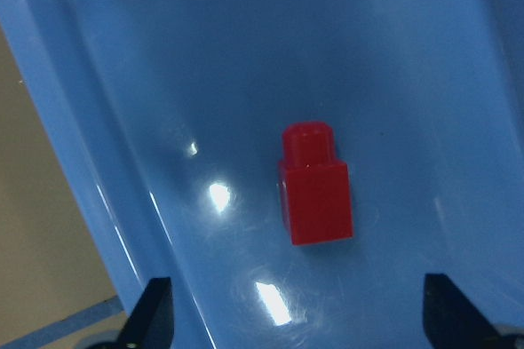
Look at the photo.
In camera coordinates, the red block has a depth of 7.9 inches.
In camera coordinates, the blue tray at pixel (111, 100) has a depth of 8.4 inches.
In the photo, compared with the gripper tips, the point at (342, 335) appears lower.
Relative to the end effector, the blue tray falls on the left.
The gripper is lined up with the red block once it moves 0.5 inches to the right and 1.1 inches up.
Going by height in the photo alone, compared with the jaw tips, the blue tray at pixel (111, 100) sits higher.
